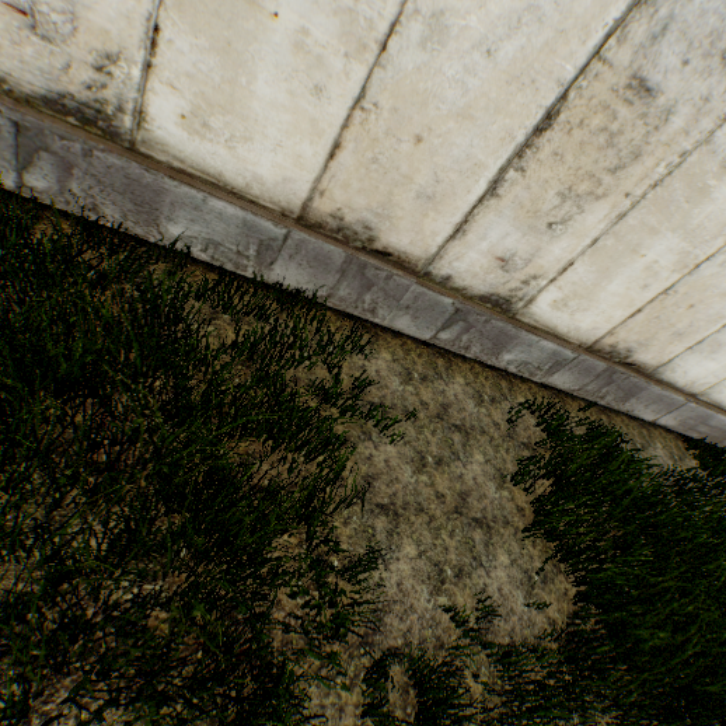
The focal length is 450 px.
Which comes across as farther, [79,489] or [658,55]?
[658,55]

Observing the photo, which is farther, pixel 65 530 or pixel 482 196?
pixel 482 196

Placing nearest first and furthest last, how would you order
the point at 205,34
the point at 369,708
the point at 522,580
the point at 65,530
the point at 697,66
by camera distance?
the point at 65,530, the point at 369,708, the point at 205,34, the point at 697,66, the point at 522,580

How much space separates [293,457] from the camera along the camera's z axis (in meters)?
3.15

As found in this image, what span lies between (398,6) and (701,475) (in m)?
7.22

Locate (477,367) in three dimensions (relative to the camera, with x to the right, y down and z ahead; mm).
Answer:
(1416, 68, 5451)

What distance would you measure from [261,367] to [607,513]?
4.14m

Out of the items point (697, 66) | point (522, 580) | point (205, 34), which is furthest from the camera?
point (522, 580)

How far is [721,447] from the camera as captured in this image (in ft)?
24.7

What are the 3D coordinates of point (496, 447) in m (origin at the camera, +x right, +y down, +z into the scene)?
(1.45, 0.92, 4.72)

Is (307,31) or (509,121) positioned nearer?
(307,31)

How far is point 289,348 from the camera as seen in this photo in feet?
13.0

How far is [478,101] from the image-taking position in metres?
3.14

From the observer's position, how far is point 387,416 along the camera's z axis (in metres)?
3.80

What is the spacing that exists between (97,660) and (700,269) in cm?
571

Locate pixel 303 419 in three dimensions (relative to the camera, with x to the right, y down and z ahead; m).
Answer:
(-0.44, 0.43, 3.37)

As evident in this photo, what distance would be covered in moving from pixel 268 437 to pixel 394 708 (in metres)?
1.90

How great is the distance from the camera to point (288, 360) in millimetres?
3568

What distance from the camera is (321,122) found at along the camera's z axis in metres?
3.21

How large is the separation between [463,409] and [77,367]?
3.52m

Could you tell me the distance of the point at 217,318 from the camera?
12.8 ft

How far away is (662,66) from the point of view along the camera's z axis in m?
3.01

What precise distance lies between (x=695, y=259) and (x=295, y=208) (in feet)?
12.8
